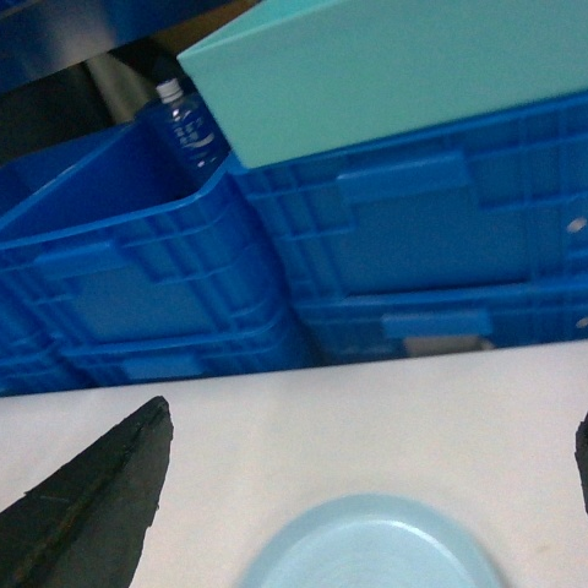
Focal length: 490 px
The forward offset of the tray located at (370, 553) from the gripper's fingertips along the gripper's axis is 131 mm.
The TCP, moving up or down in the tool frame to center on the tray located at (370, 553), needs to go 250 mm down.
